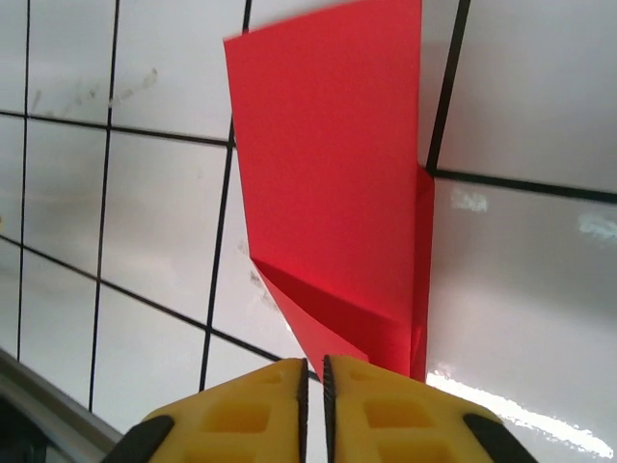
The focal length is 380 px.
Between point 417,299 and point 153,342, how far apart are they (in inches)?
6.65

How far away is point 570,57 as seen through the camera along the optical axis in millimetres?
123

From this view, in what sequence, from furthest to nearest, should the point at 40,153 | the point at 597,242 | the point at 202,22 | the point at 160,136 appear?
the point at 40,153
the point at 160,136
the point at 202,22
the point at 597,242

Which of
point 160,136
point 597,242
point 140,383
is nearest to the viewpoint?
point 597,242

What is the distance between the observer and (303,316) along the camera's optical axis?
16.3 cm

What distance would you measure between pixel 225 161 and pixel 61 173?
0.492ft

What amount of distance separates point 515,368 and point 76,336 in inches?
10.97

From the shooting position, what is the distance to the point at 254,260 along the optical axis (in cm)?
18.7

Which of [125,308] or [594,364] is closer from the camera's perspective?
[594,364]

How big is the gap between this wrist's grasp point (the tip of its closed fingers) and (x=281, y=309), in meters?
0.085

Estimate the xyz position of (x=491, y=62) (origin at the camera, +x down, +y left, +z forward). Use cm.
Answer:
(-6.2, -6.5, 13.4)

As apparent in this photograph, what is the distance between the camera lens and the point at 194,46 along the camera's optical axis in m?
0.199

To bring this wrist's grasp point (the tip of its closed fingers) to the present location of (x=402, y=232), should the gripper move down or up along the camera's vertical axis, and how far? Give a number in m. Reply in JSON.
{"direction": "up", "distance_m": 0.035}

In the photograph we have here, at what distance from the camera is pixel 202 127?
200mm

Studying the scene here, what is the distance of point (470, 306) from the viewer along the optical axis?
0.471 ft

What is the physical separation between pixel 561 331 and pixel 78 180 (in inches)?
11.18

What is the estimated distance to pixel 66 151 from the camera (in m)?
0.262

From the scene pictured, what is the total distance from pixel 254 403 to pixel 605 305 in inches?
4.76

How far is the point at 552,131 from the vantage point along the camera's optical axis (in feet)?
0.416

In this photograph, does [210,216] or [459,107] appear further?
[210,216]

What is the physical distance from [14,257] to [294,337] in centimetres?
26.6

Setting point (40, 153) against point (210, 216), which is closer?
point (210, 216)

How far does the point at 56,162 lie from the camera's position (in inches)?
10.57

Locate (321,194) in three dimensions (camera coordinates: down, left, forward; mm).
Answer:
(-16, -5, 150)

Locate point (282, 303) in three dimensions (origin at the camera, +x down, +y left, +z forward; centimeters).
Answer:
(3.1, 1.1, 17.2)

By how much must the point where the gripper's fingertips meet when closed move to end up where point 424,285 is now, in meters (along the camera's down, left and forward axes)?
(-0.015, -0.043, 0.055)

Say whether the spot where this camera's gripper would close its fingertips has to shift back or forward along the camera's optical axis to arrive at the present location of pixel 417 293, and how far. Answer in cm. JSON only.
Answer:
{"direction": "forward", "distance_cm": 4.7}
